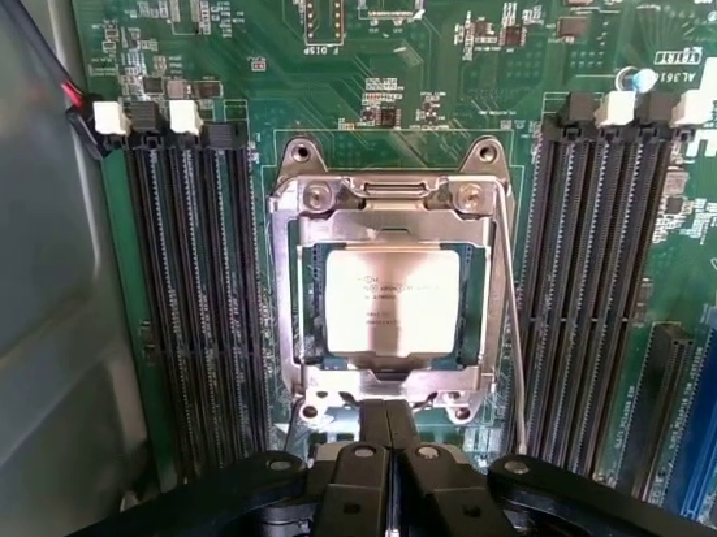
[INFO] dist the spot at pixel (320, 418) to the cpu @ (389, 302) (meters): 0.056
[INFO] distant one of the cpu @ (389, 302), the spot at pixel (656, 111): cpu @ (389, 302)
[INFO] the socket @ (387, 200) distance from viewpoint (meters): 0.155
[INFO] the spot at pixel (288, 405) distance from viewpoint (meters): 0.188
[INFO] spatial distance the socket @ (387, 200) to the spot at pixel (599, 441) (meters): 0.124
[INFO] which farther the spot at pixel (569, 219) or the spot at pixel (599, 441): spot at pixel (599, 441)
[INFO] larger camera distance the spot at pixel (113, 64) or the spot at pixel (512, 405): spot at pixel (512, 405)
